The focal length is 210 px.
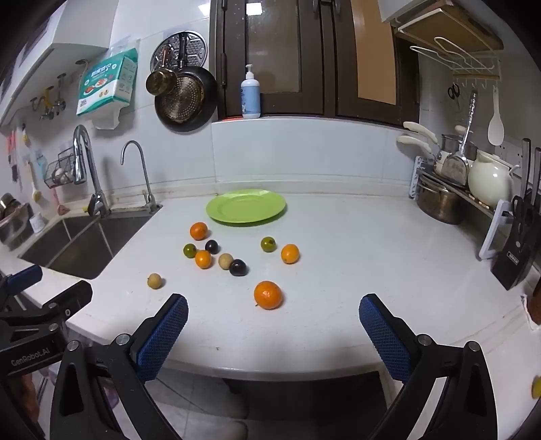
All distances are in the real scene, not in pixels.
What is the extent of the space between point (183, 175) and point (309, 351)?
66.2cm

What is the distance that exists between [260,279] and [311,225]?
0.692 feet

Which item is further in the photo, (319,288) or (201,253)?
(201,253)

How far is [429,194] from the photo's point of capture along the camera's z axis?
0.510 meters

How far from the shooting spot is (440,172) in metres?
0.470

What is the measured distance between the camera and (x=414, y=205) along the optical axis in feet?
1.982

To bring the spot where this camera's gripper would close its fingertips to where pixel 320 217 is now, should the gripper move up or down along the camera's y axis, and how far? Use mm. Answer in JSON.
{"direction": "up", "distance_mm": 75}

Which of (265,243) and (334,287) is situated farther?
(265,243)

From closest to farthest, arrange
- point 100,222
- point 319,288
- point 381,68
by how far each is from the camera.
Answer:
point 319,288, point 381,68, point 100,222

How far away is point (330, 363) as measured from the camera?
0.206 m

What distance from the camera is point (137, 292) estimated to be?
29.9 centimetres

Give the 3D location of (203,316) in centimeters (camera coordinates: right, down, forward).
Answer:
(-10.0, 11.9, 27.0)

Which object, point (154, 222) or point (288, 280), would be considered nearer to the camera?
point (288, 280)

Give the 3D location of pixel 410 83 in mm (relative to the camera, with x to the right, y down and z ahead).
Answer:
(512, -557, 499)

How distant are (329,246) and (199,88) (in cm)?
55.6

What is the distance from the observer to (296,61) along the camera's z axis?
523 mm

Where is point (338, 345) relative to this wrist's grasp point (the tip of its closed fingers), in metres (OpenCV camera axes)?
(0.081, 0.105, 0.097)

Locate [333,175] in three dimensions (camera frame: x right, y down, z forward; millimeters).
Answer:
(200, -191, 652)

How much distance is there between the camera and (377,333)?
0.268 ft

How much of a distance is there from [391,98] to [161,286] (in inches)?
34.88

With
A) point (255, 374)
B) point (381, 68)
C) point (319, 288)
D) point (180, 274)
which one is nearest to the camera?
point (255, 374)

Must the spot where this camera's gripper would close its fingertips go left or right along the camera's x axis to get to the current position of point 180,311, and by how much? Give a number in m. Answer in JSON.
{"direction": "left", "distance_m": 0.049}

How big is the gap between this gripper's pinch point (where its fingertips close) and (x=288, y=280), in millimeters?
211

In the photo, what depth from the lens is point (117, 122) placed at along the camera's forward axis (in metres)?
0.503

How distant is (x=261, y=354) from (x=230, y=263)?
167 millimetres

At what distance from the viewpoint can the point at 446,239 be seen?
1.377 ft

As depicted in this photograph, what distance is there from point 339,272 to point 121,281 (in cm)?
41.2
